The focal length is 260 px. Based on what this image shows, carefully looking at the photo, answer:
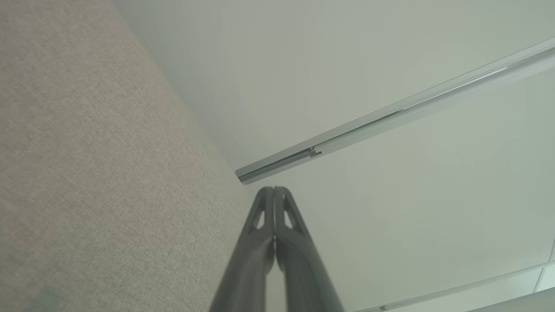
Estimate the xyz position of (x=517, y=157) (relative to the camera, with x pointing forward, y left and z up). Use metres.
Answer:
(0.796, -0.747, -0.005)

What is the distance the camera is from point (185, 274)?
225 mm

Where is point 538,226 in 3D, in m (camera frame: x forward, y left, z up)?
(0.956, -1.004, -0.268)

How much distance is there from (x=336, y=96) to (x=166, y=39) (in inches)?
16.40

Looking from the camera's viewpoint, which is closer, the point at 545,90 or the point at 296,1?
the point at 296,1

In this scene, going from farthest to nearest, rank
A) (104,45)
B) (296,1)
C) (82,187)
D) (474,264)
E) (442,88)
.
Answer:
1. (474,264)
2. (442,88)
3. (296,1)
4. (104,45)
5. (82,187)

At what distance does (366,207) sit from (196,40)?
71.9 centimetres

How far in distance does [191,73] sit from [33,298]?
57.8cm

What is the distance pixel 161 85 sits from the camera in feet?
1.134

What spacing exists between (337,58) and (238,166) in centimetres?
39.9

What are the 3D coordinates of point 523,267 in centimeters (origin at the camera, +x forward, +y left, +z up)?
(108.7, -108.9, -49.0)

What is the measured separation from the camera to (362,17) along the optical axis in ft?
1.925

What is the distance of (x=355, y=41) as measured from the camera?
2.012 ft

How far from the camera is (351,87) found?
0.674m

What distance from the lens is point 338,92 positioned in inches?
26.77

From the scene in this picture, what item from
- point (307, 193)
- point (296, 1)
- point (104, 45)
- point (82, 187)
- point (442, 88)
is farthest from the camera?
point (307, 193)

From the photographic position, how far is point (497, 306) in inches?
46.15

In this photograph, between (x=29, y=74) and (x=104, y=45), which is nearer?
(x=29, y=74)

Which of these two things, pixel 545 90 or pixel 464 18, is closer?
pixel 464 18

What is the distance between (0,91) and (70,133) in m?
0.043

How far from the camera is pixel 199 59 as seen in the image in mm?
614

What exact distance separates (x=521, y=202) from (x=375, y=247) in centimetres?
53.1

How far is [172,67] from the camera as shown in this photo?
2.030 feet
